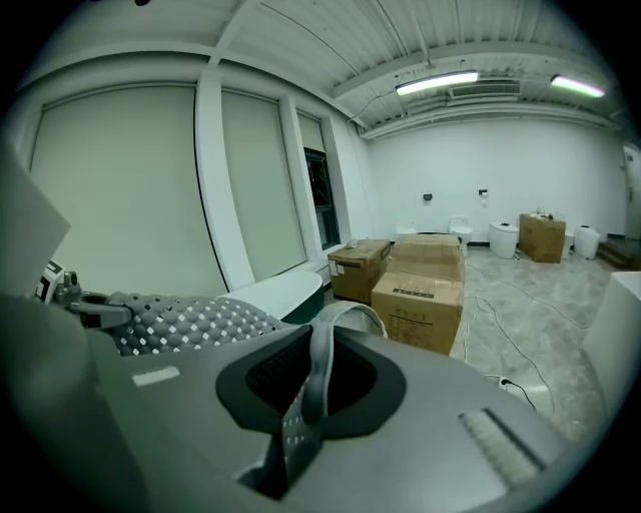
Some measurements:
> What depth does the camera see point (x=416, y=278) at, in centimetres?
92.5 cm
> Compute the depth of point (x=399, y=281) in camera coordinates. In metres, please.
0.946 m
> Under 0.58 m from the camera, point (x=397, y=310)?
no
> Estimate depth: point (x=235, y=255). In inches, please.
43.7 in
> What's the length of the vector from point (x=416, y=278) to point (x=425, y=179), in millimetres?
2440 mm
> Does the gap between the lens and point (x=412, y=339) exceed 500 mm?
yes
